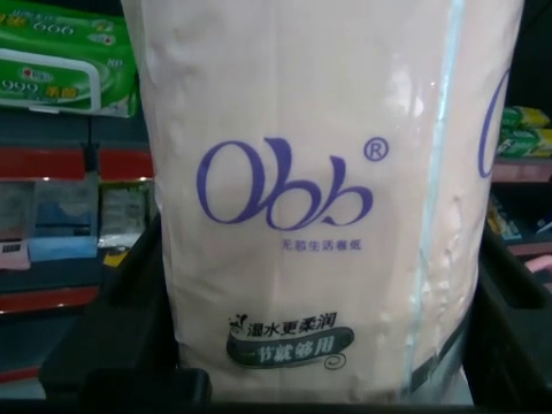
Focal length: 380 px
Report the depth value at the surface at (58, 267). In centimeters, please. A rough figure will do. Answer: 76
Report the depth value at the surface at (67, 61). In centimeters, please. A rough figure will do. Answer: 39
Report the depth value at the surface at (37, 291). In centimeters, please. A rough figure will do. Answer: 73
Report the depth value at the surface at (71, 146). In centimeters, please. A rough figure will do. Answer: 44
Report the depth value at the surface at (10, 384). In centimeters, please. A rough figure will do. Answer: 100
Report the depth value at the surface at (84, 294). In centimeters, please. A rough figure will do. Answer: 76
